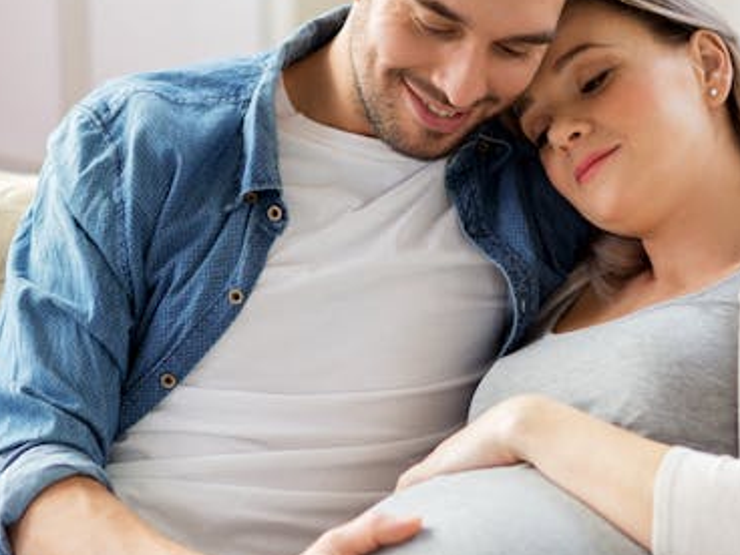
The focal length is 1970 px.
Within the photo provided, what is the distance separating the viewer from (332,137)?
1.90 meters

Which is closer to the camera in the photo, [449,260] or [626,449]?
[626,449]

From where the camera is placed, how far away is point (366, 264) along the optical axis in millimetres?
1851

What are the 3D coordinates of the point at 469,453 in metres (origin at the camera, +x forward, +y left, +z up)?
(1.69, -0.09, -0.15)

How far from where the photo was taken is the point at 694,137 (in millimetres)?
1789

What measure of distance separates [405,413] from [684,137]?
1.19 feet

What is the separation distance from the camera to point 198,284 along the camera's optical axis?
1.83m

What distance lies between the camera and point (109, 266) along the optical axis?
5.91 feet

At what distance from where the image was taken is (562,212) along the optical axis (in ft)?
6.37

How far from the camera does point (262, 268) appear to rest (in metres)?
1.85

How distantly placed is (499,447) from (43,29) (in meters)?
2.22

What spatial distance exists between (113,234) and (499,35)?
0.40m

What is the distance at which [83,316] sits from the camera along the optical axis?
5.79 feet

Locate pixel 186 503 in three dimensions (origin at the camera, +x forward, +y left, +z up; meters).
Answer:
(1.78, 0.17, -0.20)

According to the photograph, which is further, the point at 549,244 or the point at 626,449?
the point at 549,244

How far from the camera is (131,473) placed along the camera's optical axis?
71.2 inches

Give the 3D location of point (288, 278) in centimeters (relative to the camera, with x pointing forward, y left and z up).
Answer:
(185, 8, 0)

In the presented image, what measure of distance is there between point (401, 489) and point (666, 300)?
30cm

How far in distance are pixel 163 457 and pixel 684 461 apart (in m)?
0.51

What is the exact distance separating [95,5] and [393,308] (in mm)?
1874
